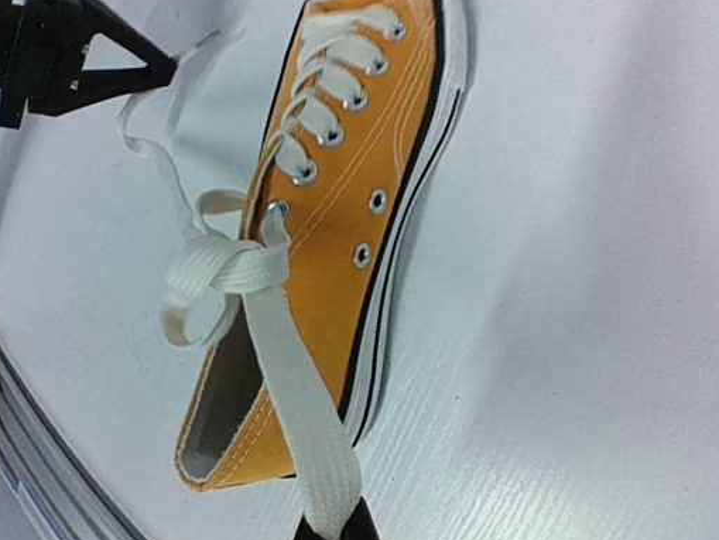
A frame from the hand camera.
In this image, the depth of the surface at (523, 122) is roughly 0.188 meters.
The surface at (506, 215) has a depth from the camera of 0.188 meters.
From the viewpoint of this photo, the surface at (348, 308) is 0.169 meters away.
